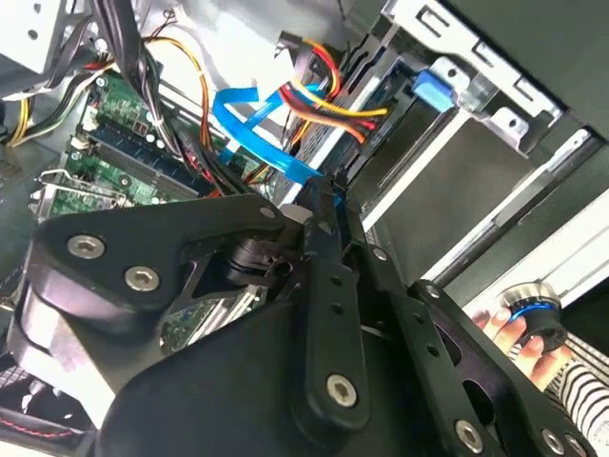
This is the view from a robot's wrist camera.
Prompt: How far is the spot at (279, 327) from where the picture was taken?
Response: Depth: 7.8 cm.

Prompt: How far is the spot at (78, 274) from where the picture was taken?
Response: Depth: 6.3 cm.

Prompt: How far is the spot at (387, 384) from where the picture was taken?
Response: Depth: 7.8 cm.

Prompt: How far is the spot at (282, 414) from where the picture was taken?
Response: Depth: 6.2 cm.

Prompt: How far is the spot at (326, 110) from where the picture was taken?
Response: Depth: 16.5 cm.

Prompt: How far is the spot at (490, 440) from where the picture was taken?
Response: Depth: 6.7 cm.

